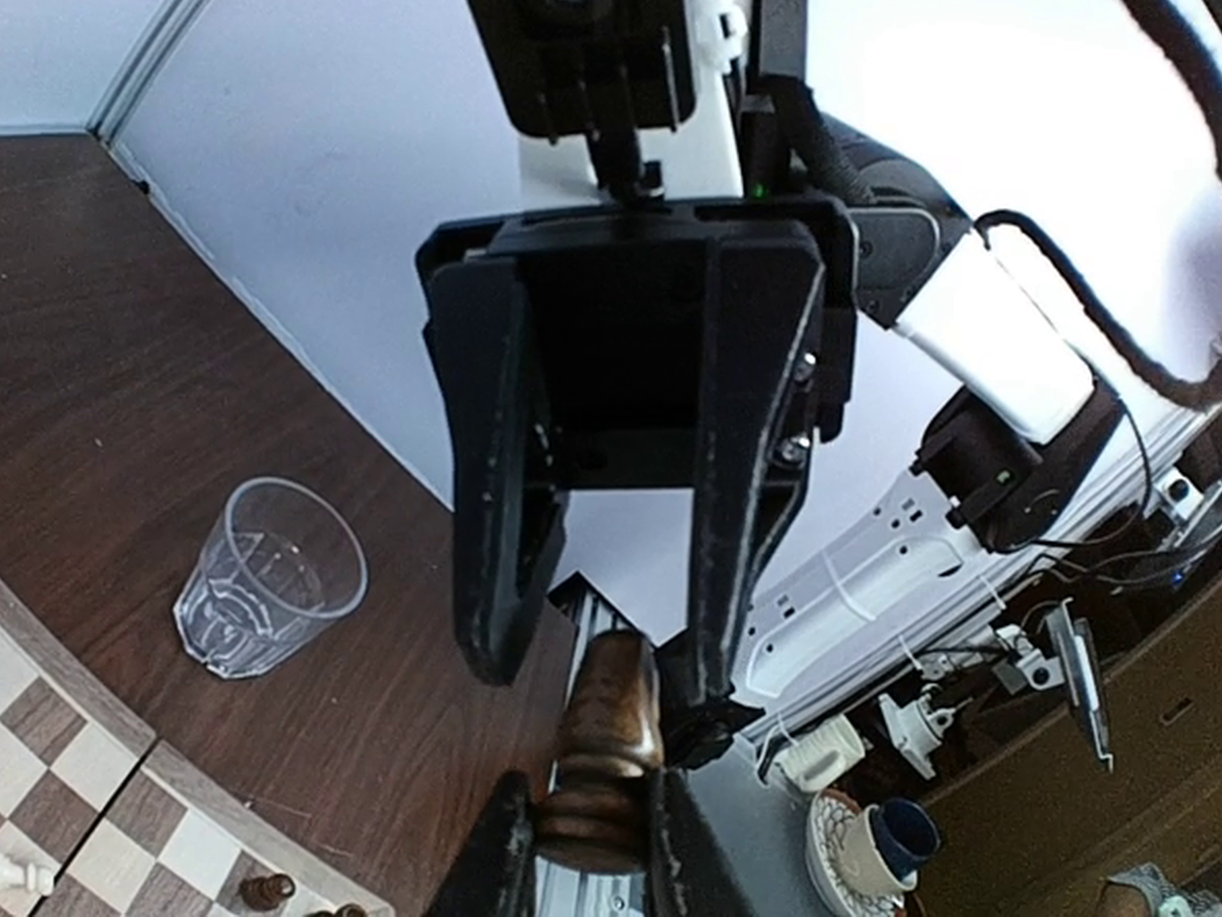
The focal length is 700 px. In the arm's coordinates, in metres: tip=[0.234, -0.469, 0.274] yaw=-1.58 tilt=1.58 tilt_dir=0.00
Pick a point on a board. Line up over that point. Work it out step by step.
Board: pixel (95, 802)
Going straight down, the gripper lands at: (592, 802)
Error right in the picture ≈ -0.054 m
Error up in the picture ≈ 0.067 m
Picture right, in the arm's axes = (cos(yaw), sin(yaw)) = (cos(-1.58), sin(-1.58)) = (-0.009, -1.000)
Picture up, in the arm's axes = (-sin(yaw), cos(yaw)) = (1.000, -0.009)
Move = error right × picture right + error up × picture up = -0.054 × (-0.009, -1.000) + 0.067 × (1.000, -0.009) = (0.067, 0.053) m
New position = tip + move = (0.234, -0.469) + (0.067, 0.053) = (0.301, -0.416) m
Distance to move = √(0.067² + 0.053²) = 0.085 m
Lined up before the move (within 0.02 m)? 0.085 ≥ 0.02, so no
